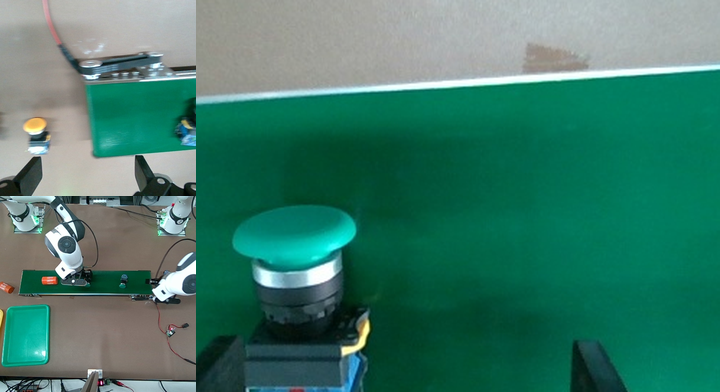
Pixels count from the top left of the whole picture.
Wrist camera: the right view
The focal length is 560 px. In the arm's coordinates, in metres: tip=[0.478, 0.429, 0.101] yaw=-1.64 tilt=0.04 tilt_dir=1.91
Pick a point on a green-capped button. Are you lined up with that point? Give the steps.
Green-capped button: pixel (294, 309)
Spot straight below the gripper: (421, 307)
Offset right in the picture ≈ -0.038 m
Offset up in the picture ≈ 0.009 m
Picture right, in the arm's axes = (cos(yaw), sin(yaw)) = (cos(-1.64), sin(-1.64)) = (-0.069, -0.998)
Picture up, in the arm's axes = (-sin(yaw), cos(yaw)) = (0.998, -0.069)
Move = offset right * picture right + offset up * picture up = -0.038 * (-0.069, -0.998) + 0.009 * (0.998, -0.069) = (0.012, 0.037) m
Target = tip + move = (0.478, 0.429) + (0.012, 0.037) = (0.490, 0.466) m
Distance to move = sqrt(0.012^2 + 0.037^2) = 0.039 m
Lined up (within 0.02 m)? 0.039 >= 0.02, so no
